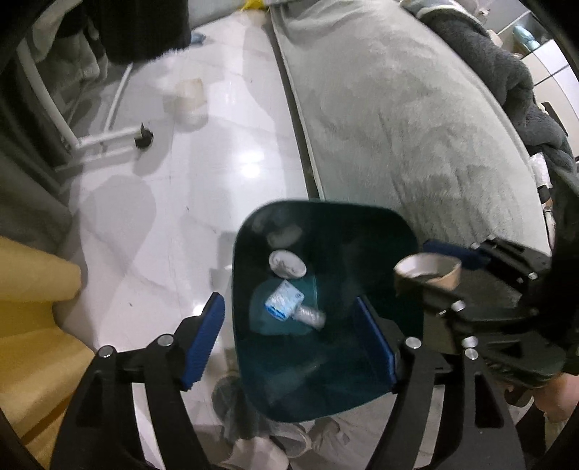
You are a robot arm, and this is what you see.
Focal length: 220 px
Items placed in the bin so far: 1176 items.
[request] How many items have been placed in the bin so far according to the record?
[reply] 1176 items
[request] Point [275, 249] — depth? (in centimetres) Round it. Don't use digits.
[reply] Forty-three centimetres
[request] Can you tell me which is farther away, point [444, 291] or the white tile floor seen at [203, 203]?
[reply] The white tile floor seen at [203, 203]
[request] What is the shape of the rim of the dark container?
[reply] The rim is an elongated oval with rounded ends.
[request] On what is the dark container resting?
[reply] The dark container is resting on the shiny white floor.
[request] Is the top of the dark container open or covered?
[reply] Open
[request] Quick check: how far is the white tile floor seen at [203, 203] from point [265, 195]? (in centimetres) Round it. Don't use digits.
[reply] Fifteen centimetres
